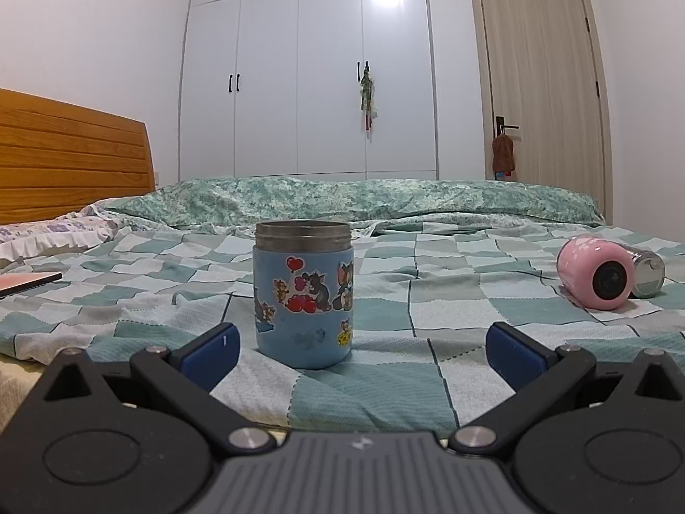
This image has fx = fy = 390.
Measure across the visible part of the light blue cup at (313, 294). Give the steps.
True size ≈ 7.8 cm
Endpoints: (254, 294), (352, 294)
Size in pixels = 352 - 254 = 98 px
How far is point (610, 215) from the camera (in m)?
2.295
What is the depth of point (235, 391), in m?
0.235
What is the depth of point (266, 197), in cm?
134.1
